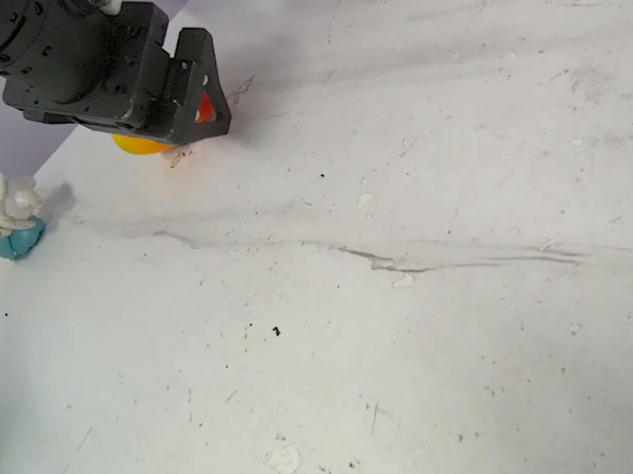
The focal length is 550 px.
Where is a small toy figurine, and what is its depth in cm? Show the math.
Location: (8, 226)
Edges: (2, 257), (19, 179)
Size in the image = sqrt((19 - 2)^2 + (257 - 179)^2) = 80 px
Actual size ≈ 6.1 cm
Distance from the camera = focal length * actual size / size in the image = 550 * 6.1 / 80 = 41.9 cm
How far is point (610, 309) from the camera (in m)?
0.209
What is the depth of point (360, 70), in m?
0.356
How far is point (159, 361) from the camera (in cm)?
31.9
